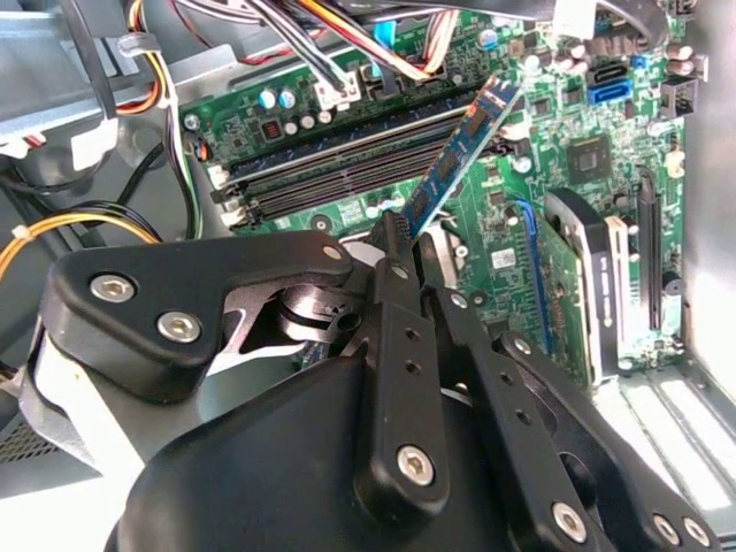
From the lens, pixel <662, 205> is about 9.8 inches away.
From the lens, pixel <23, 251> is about 9.8 inches away.
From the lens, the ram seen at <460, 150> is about 6.2 inches away.
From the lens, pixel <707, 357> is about 10.9 inches away.
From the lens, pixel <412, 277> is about 5.2 inches away.
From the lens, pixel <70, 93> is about 6.1 inches away.
